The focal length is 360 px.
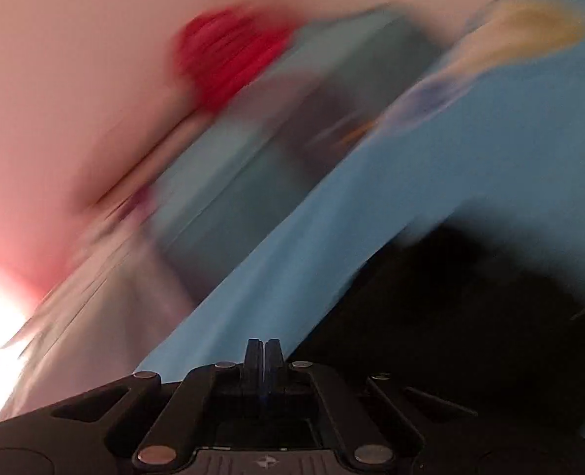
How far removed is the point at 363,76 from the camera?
25.99 inches

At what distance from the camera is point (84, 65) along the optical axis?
3.083 ft

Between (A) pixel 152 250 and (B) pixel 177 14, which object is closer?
(A) pixel 152 250

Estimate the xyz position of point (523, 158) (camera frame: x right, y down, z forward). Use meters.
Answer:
(0.100, -0.035, 0.133)

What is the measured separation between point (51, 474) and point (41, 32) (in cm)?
130.4

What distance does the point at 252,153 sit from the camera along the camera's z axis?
0.656 meters

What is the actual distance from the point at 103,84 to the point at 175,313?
0.787 meters

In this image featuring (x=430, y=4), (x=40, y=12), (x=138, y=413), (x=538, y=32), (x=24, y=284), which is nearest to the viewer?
(x=138, y=413)

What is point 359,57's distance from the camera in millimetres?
647

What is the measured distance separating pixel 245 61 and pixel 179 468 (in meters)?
1.100

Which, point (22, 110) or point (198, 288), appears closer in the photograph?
point (198, 288)

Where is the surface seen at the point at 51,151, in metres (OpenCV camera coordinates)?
(-0.794, -0.299, 1.016)

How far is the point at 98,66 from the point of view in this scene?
37.53 inches

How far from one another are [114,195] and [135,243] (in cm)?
35.7

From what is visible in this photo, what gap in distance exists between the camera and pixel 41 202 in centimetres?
107.6

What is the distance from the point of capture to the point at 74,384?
0.679 metres

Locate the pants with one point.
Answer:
[477,312]

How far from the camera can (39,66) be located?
0.885 metres
